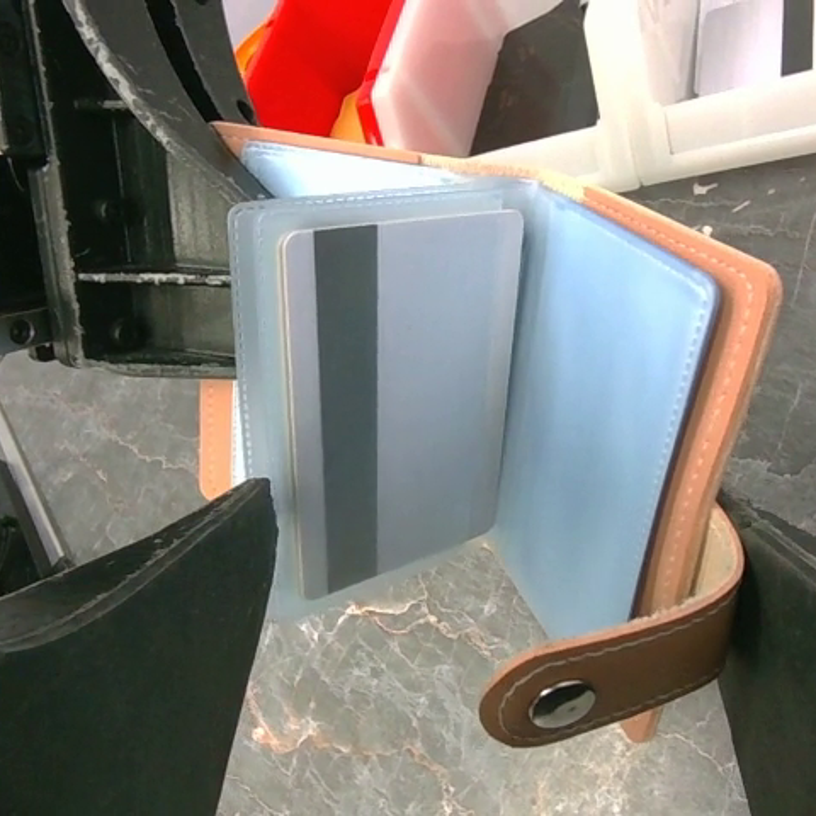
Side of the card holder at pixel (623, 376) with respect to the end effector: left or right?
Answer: right
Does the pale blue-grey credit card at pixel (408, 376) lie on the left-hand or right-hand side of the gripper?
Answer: left
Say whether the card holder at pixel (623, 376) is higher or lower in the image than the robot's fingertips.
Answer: higher
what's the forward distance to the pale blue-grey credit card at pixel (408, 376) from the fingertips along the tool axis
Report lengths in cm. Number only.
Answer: 1.6
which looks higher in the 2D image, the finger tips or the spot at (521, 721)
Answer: the finger tips
